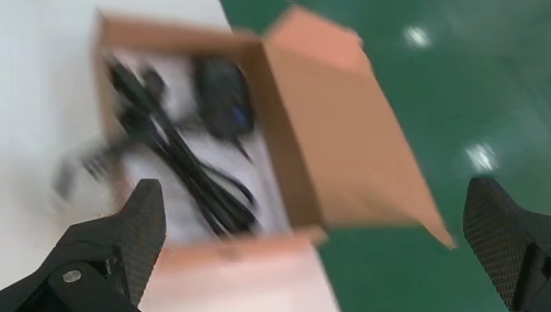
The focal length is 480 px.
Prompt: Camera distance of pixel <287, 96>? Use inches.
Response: It's roughly 20 in from the lens.

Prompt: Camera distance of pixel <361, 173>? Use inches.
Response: It's roughly 20 in from the lens.

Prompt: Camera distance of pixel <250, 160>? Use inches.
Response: It's roughly 19 in from the lens.

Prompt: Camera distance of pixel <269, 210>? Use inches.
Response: It's roughly 19 in from the lens.

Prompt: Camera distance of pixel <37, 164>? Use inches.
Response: It's roughly 16 in from the lens.

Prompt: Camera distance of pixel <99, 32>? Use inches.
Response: It's roughly 18 in from the lens.

